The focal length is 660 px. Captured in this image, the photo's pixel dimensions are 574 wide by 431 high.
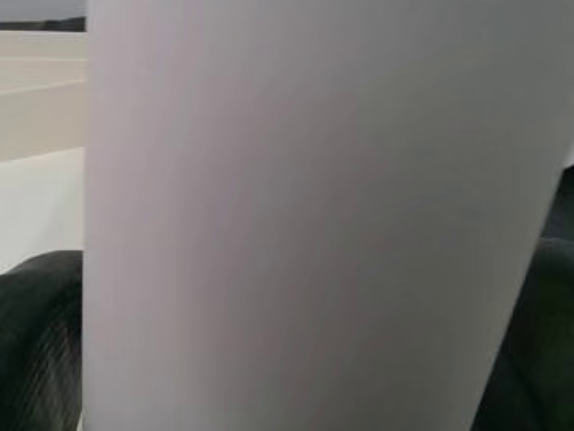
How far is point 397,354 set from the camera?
5.6 centimetres

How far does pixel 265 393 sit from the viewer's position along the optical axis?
55 mm

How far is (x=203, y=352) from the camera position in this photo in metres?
0.055

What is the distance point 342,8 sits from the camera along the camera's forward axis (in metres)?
0.045

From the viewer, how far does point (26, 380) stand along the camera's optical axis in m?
0.062

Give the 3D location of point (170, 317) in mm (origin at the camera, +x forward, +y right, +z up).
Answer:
(55, -10, -9)

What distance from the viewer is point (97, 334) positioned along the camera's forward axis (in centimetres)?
6.0

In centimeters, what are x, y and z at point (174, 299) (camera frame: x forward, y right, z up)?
(5.4, -0.9, -0.7)

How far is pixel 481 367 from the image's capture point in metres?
0.061

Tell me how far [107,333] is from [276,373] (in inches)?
0.64

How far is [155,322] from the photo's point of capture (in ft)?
0.182

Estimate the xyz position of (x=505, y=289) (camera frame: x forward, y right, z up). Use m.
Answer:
(0.058, 0.019, -0.007)

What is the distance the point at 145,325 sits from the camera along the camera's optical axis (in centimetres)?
5.6

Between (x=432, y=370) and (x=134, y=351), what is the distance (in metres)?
0.026
